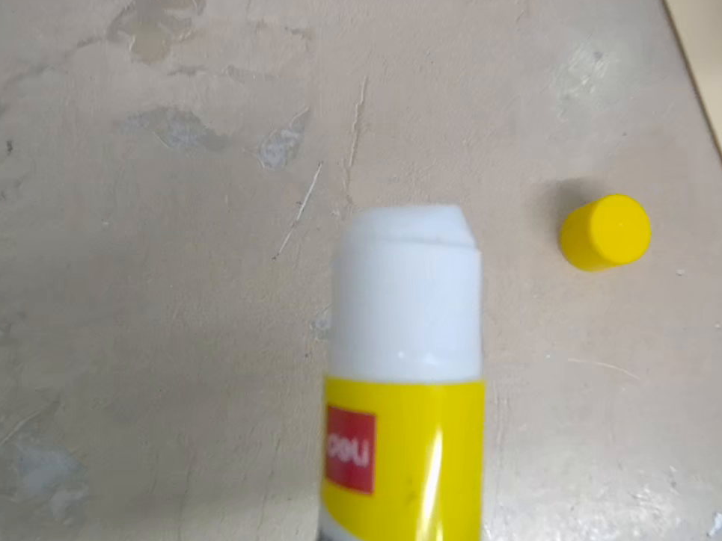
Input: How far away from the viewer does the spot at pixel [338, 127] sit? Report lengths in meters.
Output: 0.203 m
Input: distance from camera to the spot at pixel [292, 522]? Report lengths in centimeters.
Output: 18.5 cm
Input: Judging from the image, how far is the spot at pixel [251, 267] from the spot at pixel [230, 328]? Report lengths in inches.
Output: 0.9 in
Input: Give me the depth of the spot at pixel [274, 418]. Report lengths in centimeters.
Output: 18.9 cm
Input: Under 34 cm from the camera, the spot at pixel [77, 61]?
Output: Yes
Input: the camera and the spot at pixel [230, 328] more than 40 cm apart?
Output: No
